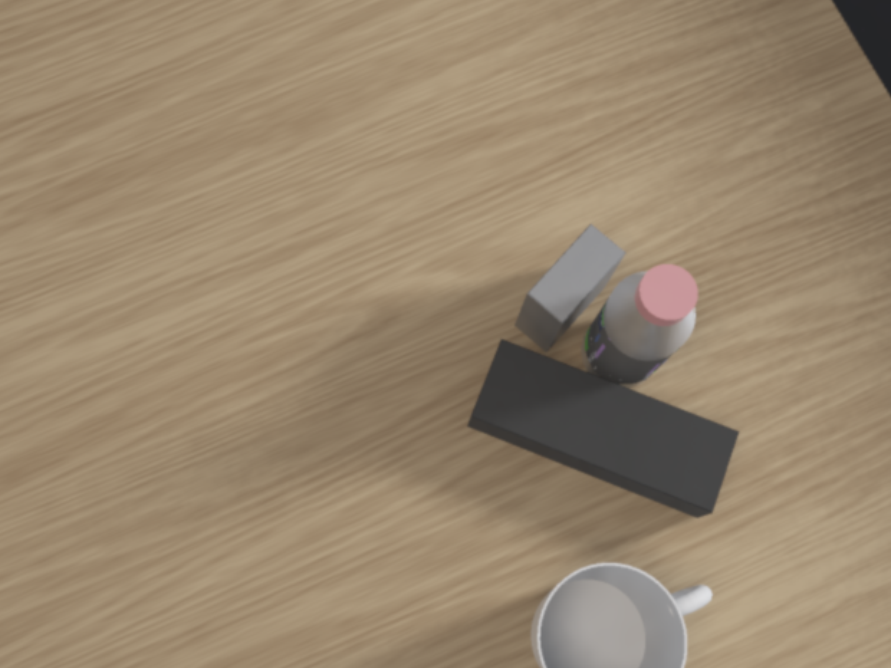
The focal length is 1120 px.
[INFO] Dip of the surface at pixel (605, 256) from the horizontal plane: 0°
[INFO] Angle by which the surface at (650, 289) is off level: 0°
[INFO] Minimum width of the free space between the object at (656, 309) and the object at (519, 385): 0.2 inches
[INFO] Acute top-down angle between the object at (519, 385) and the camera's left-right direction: 21°
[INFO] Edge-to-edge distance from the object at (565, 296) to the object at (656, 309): 0.4 inches
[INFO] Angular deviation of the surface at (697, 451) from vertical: 90°
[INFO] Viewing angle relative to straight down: 14°
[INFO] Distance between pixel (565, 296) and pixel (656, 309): 2.9 inches
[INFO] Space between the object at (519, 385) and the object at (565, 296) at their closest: 0.4 inches
